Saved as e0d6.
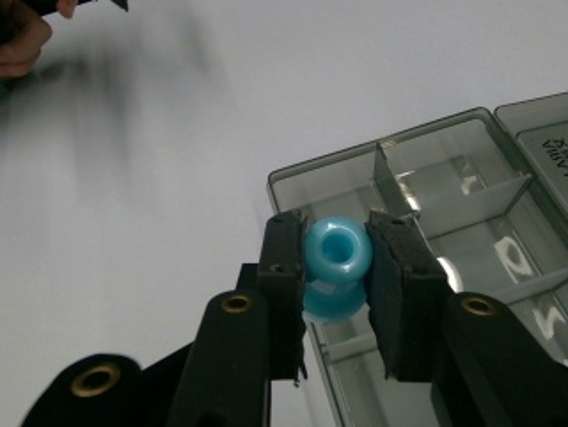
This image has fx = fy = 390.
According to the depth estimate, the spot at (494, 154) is 222 mm from the camera.
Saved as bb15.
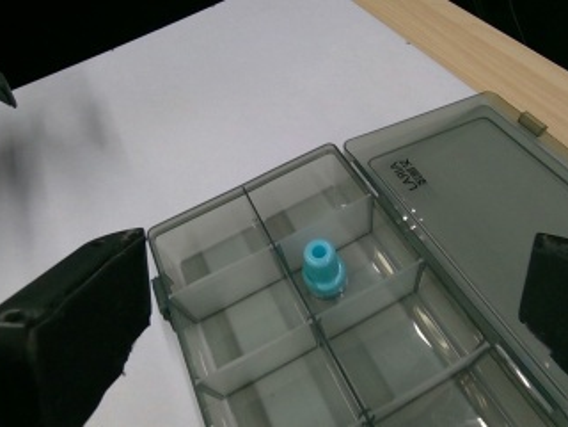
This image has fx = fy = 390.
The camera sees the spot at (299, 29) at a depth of 403 mm.
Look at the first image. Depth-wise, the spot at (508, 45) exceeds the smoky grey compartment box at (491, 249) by 71 mm.
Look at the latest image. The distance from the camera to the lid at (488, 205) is 245 mm.
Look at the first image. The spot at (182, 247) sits 251 mm from the camera.
